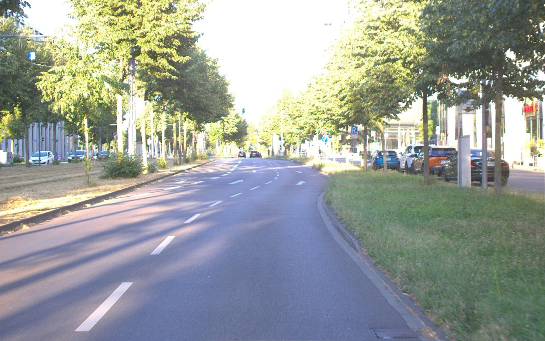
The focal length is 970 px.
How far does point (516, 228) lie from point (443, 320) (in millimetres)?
7765

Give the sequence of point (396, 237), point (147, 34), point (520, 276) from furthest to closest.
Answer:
point (147, 34) → point (396, 237) → point (520, 276)

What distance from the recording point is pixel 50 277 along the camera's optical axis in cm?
1164

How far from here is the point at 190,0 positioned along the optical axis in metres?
42.1

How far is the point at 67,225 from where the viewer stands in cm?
1904

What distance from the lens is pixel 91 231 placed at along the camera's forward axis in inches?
705

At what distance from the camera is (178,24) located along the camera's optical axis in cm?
4041

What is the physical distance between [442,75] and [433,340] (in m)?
23.5

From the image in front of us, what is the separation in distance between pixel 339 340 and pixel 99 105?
84.6 ft

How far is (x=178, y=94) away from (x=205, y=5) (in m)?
20.7

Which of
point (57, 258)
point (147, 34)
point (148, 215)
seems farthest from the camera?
point (147, 34)

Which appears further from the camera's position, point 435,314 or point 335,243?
point 335,243

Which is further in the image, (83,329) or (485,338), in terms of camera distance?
(83,329)

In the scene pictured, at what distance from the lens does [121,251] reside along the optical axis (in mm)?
14539

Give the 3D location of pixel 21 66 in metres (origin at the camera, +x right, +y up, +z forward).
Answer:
(-15.79, 6.34, 61.50)

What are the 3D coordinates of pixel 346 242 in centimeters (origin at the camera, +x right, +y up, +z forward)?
(127, -127, 1636)

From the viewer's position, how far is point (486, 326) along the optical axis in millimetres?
7804

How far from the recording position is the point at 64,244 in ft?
50.6

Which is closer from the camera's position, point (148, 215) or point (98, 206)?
point (148, 215)

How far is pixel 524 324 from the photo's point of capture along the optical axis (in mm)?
7821

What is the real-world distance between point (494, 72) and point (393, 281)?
1431 centimetres

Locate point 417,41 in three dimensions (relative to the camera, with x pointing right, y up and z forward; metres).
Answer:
(3.88, 3.28, 25.60)

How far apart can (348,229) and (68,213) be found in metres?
7.46
